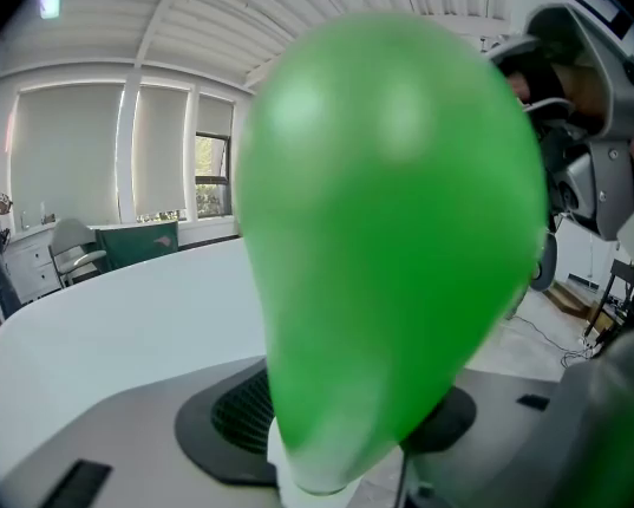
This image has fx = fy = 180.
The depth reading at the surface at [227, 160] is 289 centimeters.
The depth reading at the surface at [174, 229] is 185 centimeters.
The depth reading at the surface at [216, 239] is 284 centimeters.
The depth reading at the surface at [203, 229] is 262 centimeters.
